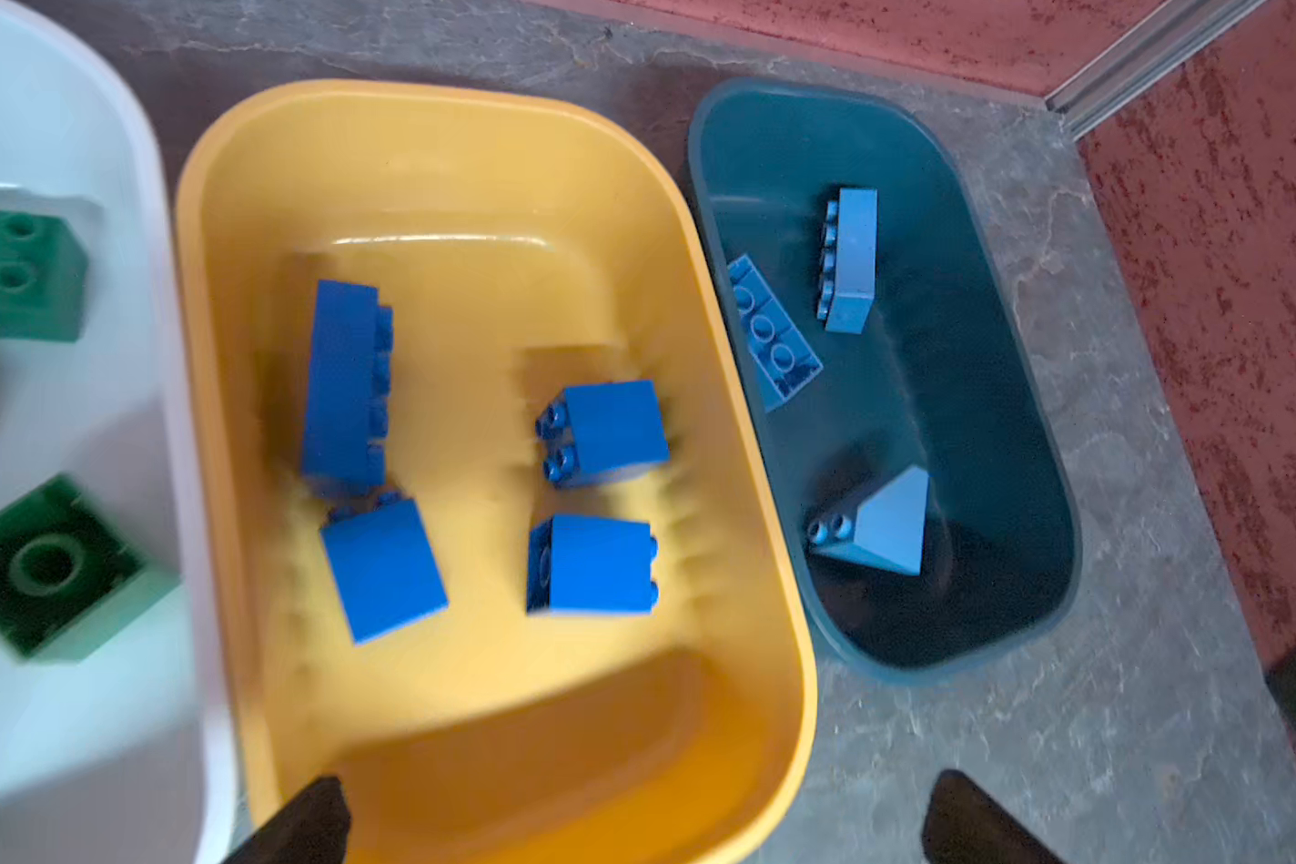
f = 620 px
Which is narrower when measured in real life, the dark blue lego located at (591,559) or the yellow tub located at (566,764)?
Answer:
dark blue lego
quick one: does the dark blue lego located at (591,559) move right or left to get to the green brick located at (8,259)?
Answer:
left
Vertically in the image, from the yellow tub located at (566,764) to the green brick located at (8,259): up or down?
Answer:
up
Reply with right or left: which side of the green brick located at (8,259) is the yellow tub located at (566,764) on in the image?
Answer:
right
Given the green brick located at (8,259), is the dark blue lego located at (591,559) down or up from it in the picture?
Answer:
down
